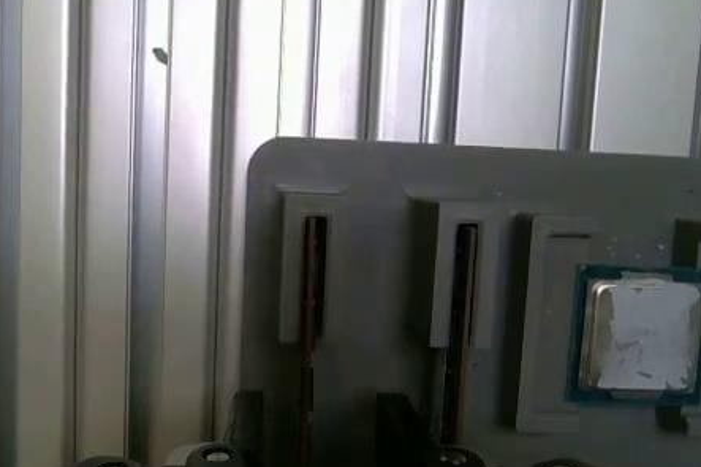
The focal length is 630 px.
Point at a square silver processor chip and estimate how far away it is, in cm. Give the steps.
Pixel: (643, 317)
Edge pixels: (636, 396), (648, 274)
Apparent size = √((648 − 636)² + (396 − 274)²) = 123 px
Real size ≈ 3.2 cm
Distance = focal length × real size ÷ apparent size = 630 × 3.2 ÷ 123 = 16.4 cm
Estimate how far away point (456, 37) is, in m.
0.17
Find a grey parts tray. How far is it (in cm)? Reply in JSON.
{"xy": [551, 214], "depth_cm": 16.2}
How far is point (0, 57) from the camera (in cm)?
16.8
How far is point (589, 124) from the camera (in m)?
0.17
